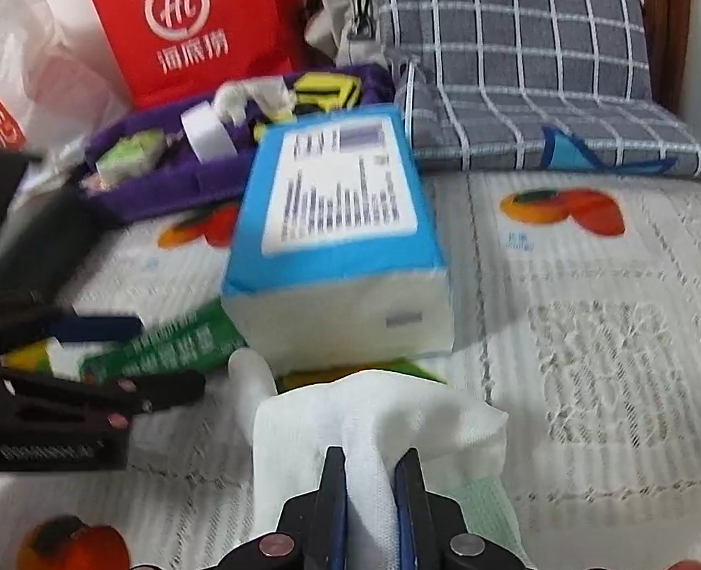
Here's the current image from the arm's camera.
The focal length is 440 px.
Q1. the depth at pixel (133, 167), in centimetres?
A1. 36.7cm

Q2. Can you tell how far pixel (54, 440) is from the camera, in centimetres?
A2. 11.6cm

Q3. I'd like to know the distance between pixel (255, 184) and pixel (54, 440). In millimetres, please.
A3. 153mm

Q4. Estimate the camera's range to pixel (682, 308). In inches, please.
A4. 7.3in

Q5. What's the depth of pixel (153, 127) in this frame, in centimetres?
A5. 48.0cm

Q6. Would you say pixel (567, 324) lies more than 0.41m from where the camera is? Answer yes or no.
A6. No

